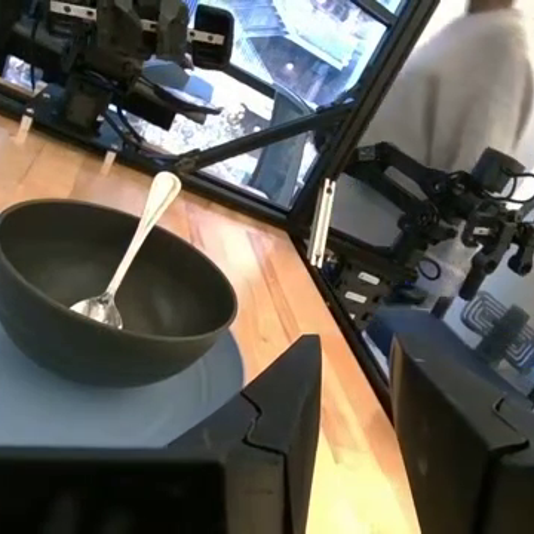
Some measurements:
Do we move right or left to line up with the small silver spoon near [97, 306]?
Left.
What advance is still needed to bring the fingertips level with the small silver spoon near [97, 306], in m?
About 0.188m.
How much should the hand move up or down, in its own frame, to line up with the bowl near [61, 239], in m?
Down: 0.033m.
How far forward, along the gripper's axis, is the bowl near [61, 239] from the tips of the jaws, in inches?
About 8.3in.
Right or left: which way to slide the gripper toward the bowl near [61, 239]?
Left.
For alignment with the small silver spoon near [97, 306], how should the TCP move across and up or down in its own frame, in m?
Left: 0.152m, down: 0.072m.
